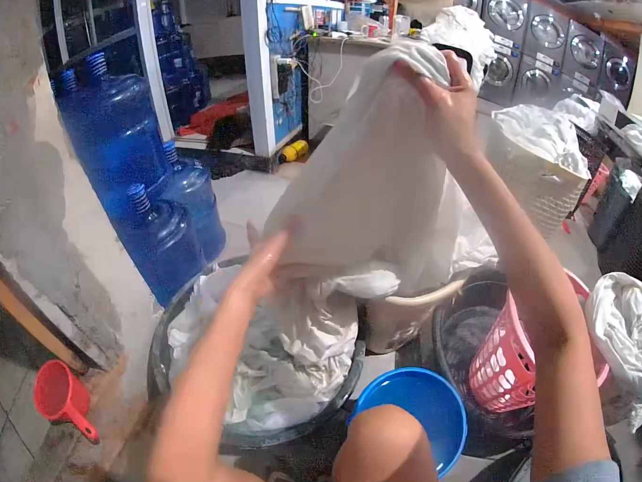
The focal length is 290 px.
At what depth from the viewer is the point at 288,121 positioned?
1531mm

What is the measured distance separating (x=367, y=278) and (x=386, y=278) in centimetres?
3.9

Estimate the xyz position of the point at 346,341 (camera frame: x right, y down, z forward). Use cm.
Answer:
(6.0, 22.5, 62.9)

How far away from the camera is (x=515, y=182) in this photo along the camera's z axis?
71.9 centimetres

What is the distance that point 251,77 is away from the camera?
1.194 metres

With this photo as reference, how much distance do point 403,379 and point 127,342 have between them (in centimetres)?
68.9

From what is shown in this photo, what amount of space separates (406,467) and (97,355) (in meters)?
0.702

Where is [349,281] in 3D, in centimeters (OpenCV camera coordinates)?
(4.8, 6.8, 49.0)

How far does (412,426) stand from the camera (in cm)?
30.0

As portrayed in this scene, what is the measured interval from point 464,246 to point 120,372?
88.3cm

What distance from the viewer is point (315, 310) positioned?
56.4 centimetres

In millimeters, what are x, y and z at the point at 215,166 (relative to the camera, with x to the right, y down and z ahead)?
(-596, -438, 1565)

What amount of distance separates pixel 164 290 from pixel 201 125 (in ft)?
4.676

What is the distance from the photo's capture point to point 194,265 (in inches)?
32.76

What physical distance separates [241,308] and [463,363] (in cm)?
78.6

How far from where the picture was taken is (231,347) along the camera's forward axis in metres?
0.325

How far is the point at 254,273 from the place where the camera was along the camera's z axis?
1.229ft

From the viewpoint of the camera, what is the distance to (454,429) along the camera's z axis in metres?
0.515
